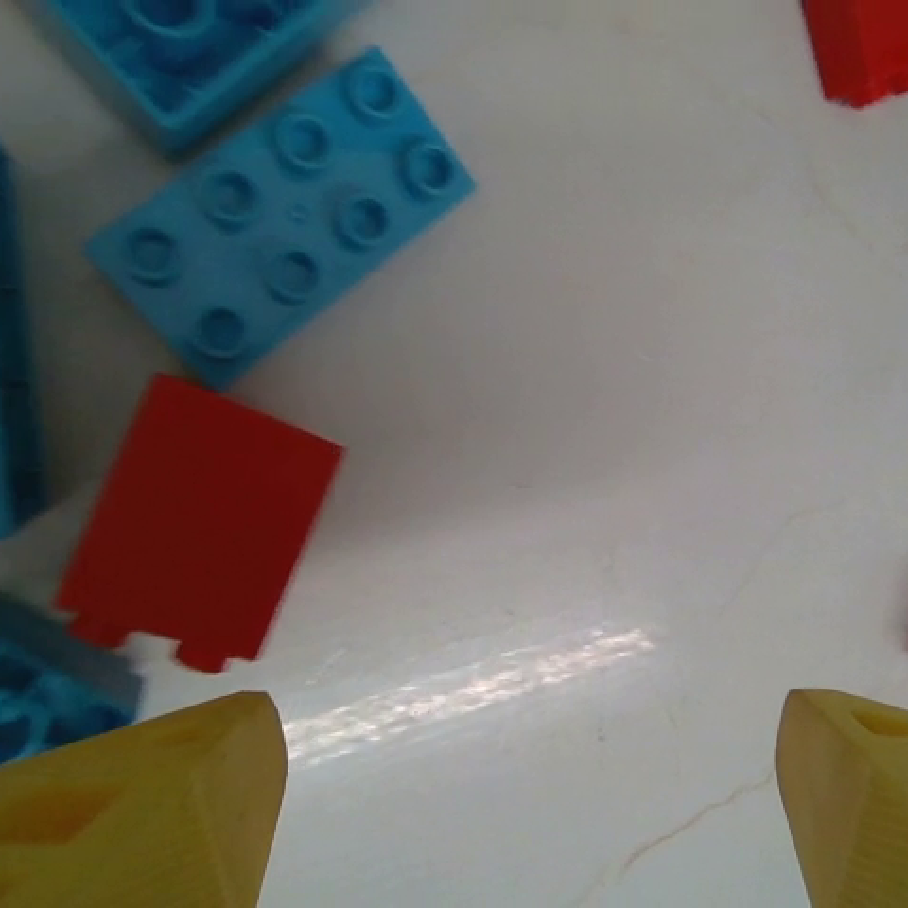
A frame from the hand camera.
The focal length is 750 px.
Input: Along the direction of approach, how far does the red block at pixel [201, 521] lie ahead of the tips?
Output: ~0.030 m
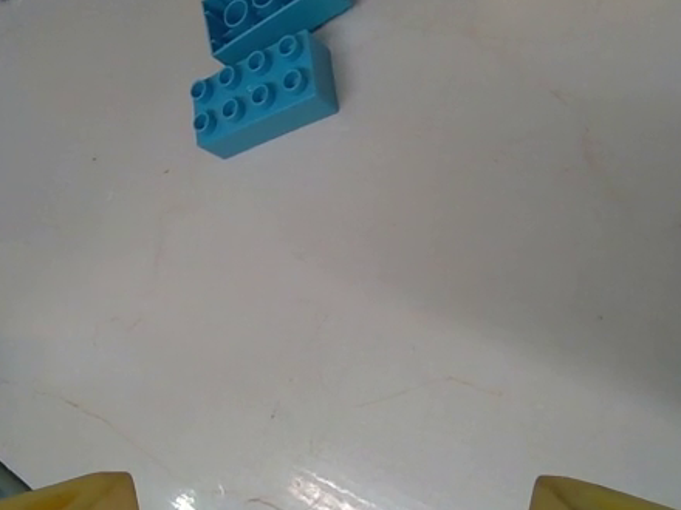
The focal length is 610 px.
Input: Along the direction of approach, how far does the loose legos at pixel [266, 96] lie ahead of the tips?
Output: ~0.190 m
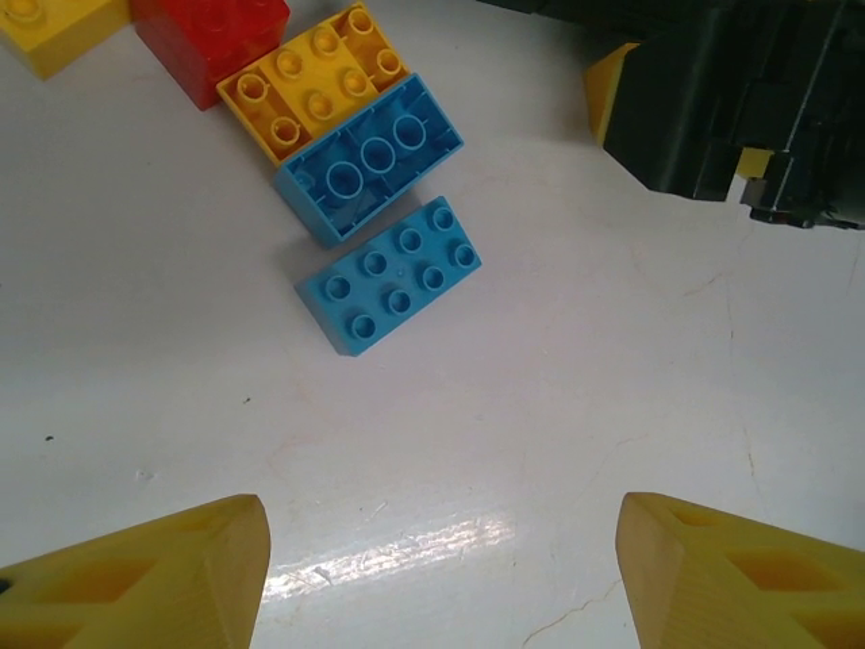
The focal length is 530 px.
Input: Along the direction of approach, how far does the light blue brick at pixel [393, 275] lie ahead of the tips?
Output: ~0.112 m
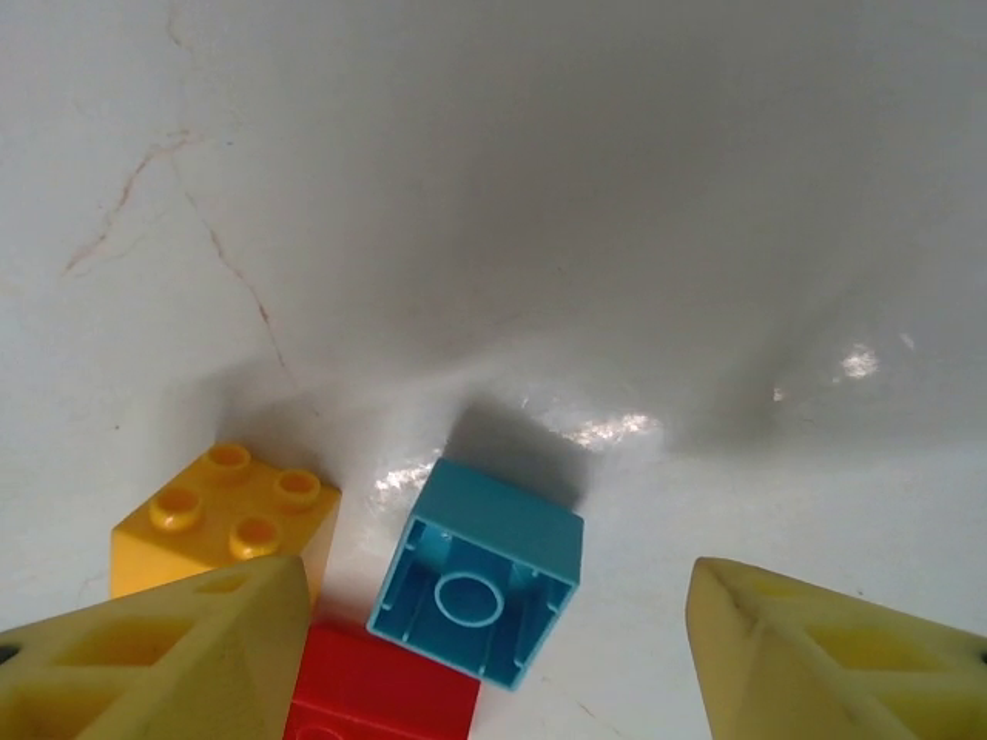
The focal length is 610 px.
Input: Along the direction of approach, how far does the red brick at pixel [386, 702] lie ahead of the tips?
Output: ~0.016 m
